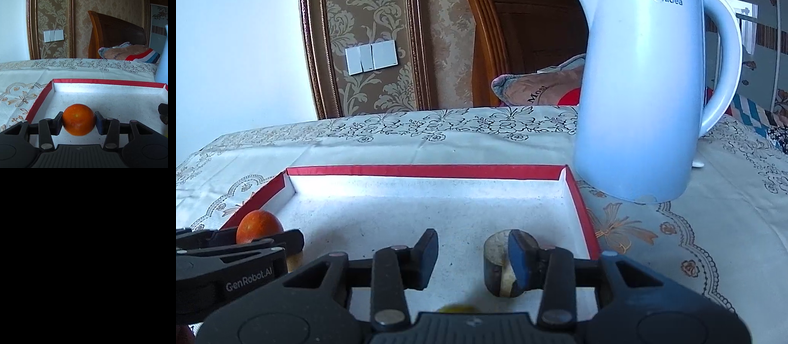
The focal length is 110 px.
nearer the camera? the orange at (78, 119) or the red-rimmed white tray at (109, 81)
orange
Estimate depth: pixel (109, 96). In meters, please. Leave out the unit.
0.251
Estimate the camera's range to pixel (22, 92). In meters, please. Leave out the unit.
0.264
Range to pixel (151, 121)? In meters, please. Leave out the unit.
0.182
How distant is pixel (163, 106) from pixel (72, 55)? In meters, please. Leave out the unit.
0.934
